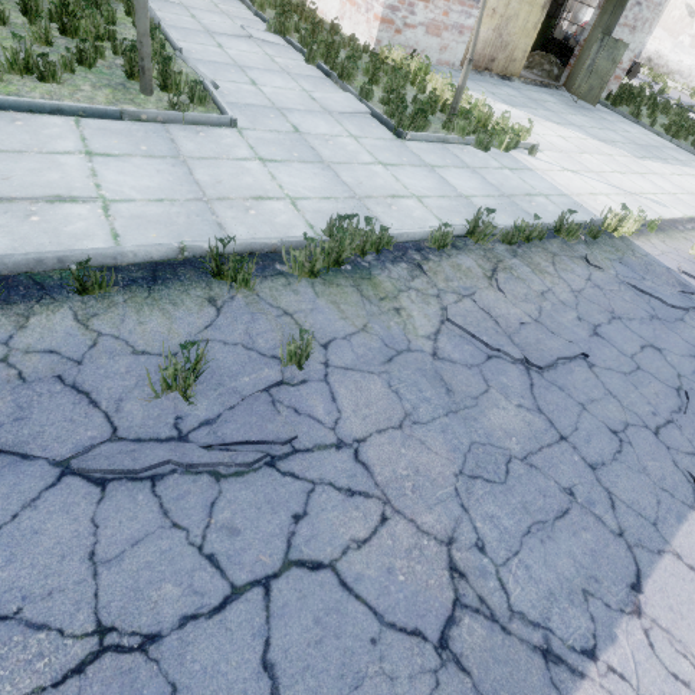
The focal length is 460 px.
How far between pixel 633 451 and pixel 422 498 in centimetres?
220

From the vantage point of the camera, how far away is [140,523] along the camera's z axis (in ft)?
8.98

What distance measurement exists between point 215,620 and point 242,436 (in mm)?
1073

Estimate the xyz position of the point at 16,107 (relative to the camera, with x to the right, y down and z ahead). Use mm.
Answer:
(-3829, -2815, 5626)

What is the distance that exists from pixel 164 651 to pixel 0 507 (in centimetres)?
118

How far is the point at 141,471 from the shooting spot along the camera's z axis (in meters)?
2.91

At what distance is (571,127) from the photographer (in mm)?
12759

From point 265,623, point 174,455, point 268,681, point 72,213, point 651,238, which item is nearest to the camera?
point 268,681

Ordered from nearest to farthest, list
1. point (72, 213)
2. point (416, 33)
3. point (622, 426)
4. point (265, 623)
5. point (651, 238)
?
1. point (265, 623)
2. point (622, 426)
3. point (72, 213)
4. point (651, 238)
5. point (416, 33)

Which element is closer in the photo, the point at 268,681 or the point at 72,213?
the point at 268,681

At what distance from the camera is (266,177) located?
19.6ft

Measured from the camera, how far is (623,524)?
3399 millimetres

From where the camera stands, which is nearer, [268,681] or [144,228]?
[268,681]

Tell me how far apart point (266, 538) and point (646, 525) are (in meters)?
2.87

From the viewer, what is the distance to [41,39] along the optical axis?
7193 millimetres

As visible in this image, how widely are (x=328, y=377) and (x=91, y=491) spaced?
5.69 ft

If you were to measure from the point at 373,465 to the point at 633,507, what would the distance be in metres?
2.15

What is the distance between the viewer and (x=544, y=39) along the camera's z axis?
2042cm

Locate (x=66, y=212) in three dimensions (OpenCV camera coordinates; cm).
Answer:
(-262, -129, 454)

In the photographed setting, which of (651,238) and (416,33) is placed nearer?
(651,238)

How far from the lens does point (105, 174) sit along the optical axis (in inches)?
203

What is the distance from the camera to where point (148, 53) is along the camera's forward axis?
6565 millimetres

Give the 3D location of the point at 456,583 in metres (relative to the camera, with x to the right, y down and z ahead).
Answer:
(0.68, 1.44, 2.84)
